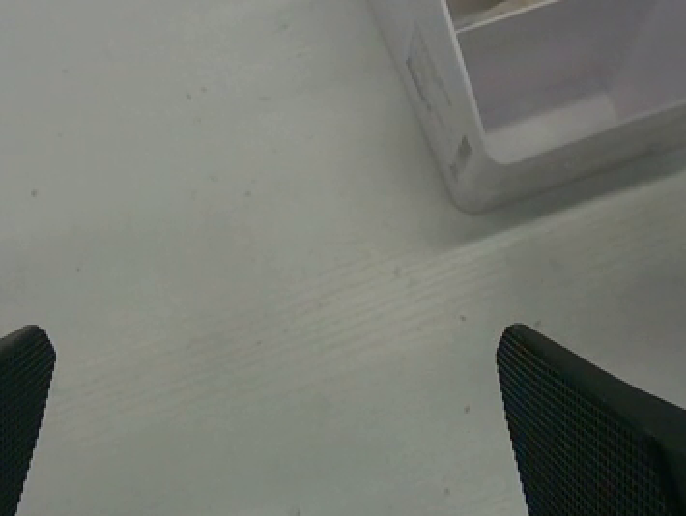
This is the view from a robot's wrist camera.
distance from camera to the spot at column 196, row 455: 324 millimeters
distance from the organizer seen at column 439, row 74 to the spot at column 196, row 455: 190 millimeters
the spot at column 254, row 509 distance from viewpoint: 319 millimeters
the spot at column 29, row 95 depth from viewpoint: 362 millimeters
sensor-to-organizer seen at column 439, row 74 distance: 303 millimeters
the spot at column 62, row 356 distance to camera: 332 millimeters
